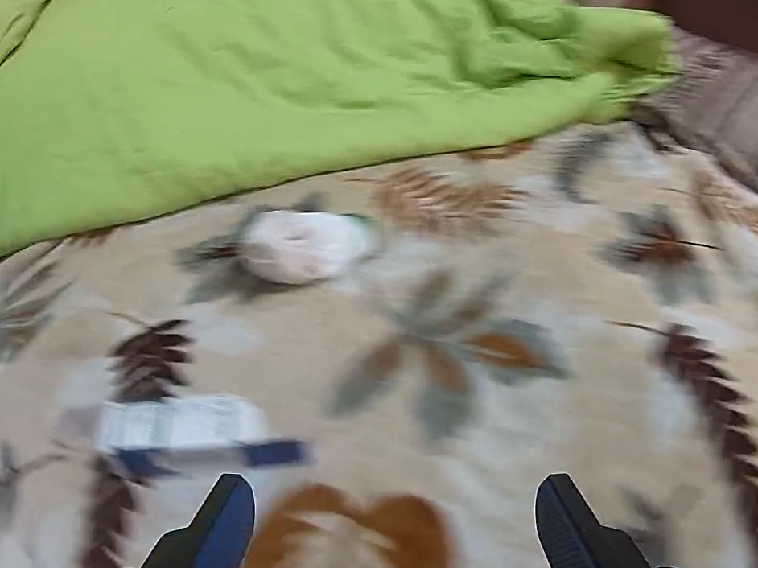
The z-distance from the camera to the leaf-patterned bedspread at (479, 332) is 335 mm.
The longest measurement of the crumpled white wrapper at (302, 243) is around 102 mm.
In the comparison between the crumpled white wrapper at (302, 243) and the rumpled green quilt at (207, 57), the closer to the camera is the crumpled white wrapper.
